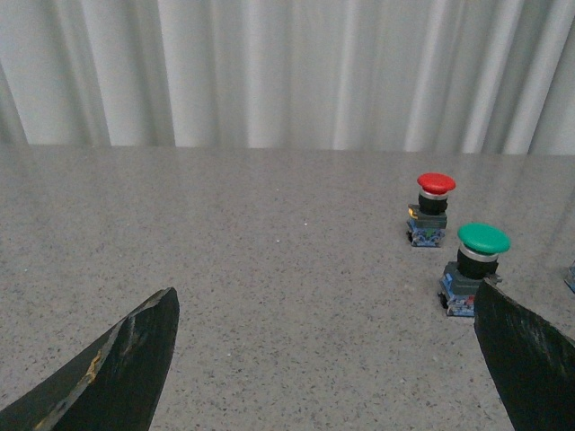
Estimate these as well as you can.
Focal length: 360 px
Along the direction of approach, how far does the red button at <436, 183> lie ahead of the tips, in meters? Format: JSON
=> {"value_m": 0.253}
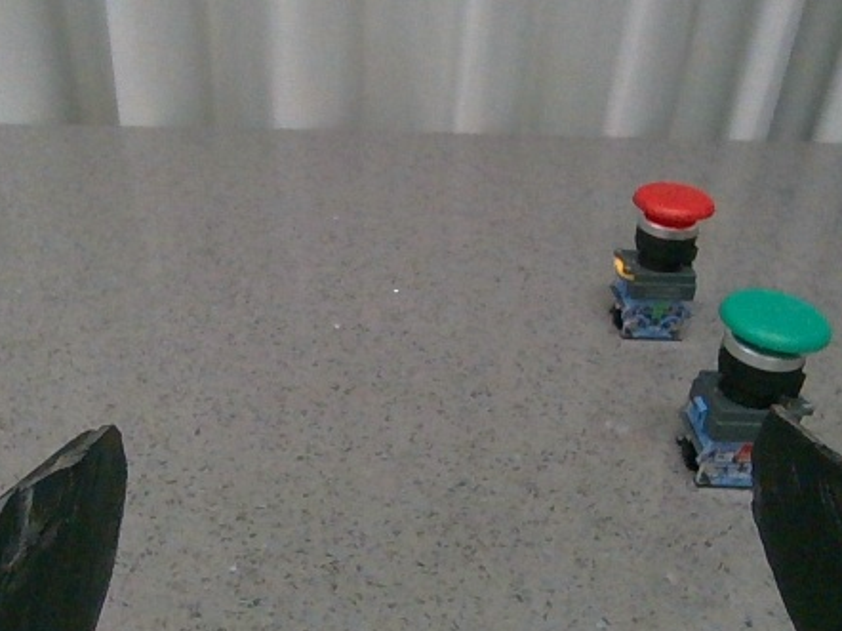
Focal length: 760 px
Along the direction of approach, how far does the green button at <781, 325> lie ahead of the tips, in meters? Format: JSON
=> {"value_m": 0.152}
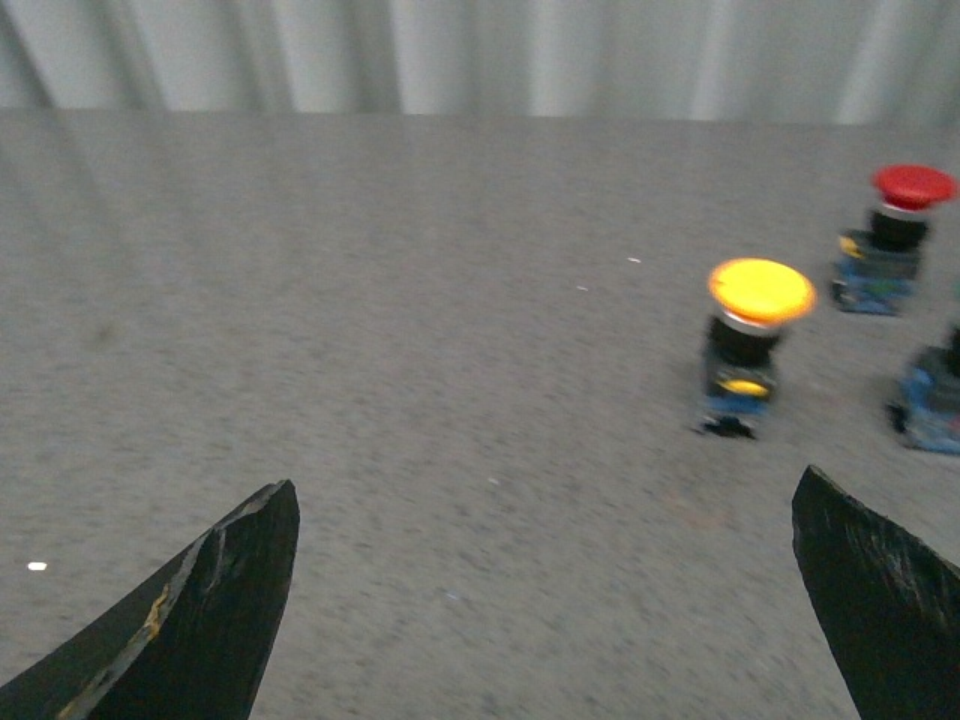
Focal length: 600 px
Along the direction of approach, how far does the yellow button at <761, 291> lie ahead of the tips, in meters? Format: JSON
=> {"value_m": 0.154}
